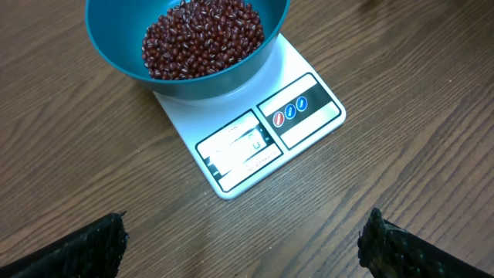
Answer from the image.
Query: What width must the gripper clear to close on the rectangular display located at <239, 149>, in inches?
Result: roughly 2.7 in
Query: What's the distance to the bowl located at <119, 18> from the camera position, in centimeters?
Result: roughly 23.4 cm
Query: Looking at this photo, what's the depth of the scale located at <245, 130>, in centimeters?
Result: roughly 24.8 cm
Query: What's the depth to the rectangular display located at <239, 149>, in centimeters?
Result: roughly 24.4 cm
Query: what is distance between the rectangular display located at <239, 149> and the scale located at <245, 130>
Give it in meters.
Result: roughly 0.020 m
